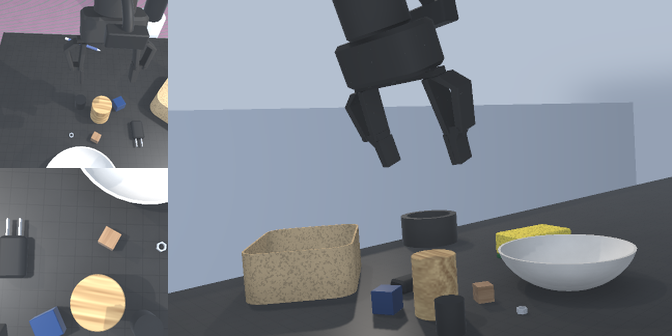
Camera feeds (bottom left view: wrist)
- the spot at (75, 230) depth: 29.5 centimetres
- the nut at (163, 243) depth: 28.4 centimetres
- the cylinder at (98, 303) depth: 22.7 centimetres
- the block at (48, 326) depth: 26.5 centimetres
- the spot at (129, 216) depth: 29.3 centimetres
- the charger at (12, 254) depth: 27.9 centimetres
